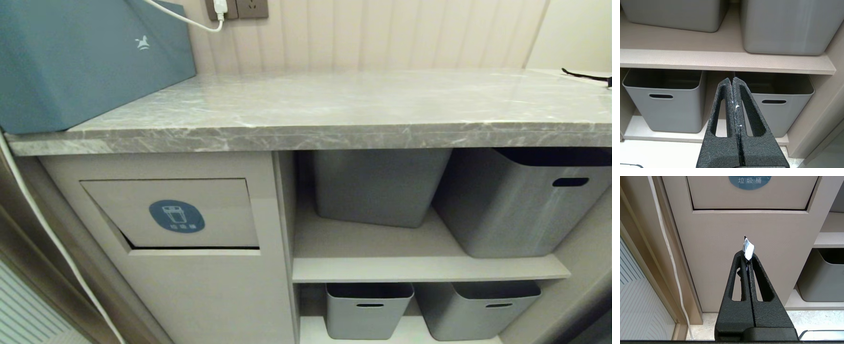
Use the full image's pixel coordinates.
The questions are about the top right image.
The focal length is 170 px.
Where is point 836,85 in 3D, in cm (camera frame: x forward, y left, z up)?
(46.2, -26.3, -0.4)

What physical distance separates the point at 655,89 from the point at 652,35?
16.6 centimetres

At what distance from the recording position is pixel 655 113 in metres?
0.598

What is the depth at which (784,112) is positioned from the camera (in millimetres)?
592

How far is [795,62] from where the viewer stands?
0.469 m

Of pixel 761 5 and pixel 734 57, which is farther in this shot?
pixel 734 57

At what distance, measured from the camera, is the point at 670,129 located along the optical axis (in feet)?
2.237

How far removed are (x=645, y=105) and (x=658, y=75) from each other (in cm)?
22.5

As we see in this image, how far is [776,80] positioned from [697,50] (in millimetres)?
455

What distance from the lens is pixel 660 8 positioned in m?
0.500

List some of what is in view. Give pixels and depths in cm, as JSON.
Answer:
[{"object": "grey tubs", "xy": [664, 105], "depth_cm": 55.9}]

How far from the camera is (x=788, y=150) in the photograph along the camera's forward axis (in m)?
0.723

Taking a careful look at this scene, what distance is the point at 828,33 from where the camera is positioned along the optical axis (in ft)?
1.428

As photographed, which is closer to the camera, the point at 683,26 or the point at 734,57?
the point at 734,57

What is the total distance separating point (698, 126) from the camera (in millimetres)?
674

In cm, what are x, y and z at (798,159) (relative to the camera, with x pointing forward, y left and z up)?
(71.8, -26.7, -30.6)

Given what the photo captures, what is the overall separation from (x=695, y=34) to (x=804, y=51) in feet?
1.034

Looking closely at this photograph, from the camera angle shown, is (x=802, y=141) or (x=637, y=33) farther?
(x=802, y=141)
